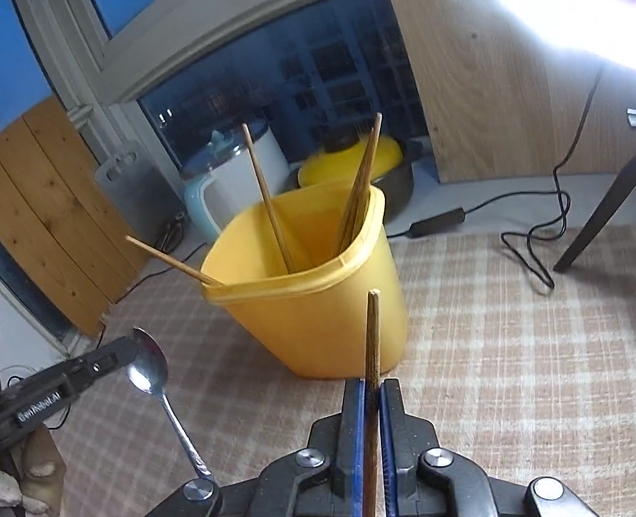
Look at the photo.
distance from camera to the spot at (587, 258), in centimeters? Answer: around 29.0 centimeters
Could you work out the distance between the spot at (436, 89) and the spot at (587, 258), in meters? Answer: around 0.281 meters
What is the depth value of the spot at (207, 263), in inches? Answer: around 11.2 inches
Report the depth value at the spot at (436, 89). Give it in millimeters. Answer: around 415 millimeters
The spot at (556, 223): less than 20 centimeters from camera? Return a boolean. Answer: false
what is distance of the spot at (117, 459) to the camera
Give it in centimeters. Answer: around 35.1 centimeters
